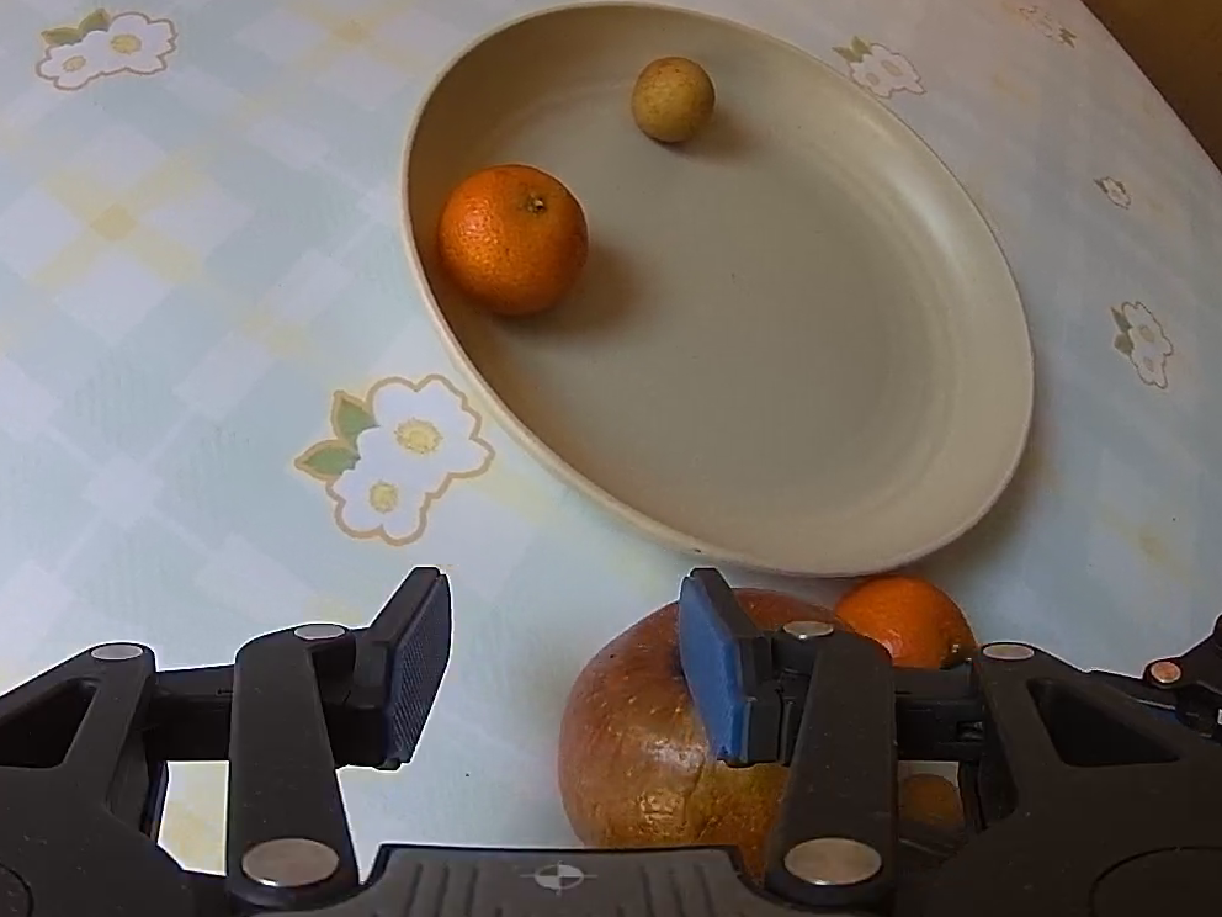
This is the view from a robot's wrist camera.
Would shifting the brown apple to the right, in the camera's view, reduce its clearance from the tangerine at pixel (907, 619)?
[a] no [b] yes
[b] yes
With x increasing rightward, is the step dx from the image centre to the beige plate at pixel (827, 428) positive?
[a] yes [b] no
[a] yes
If my eyes are on the tangerine at pixel (907, 619) and I'm where the camera is, should I glance left or right to spot the orange at pixel (513, 239)?
[a] right [b] left
[b] left
